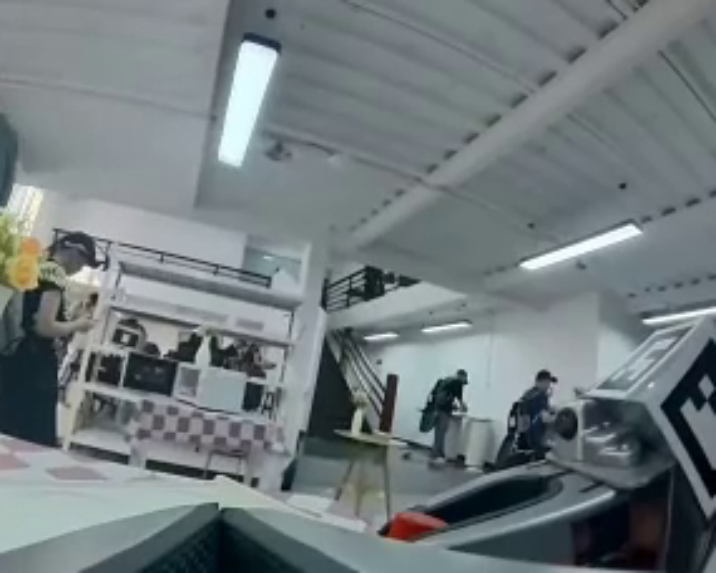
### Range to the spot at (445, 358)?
Close to 6990 millimeters.

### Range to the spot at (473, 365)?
Close to 6492 millimeters.

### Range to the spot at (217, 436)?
Close to 1914 millimeters.

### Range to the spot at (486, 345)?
Close to 6417 millimeters.

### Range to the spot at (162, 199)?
Close to 3819 millimeters.

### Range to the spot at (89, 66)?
Close to 2062 millimeters.

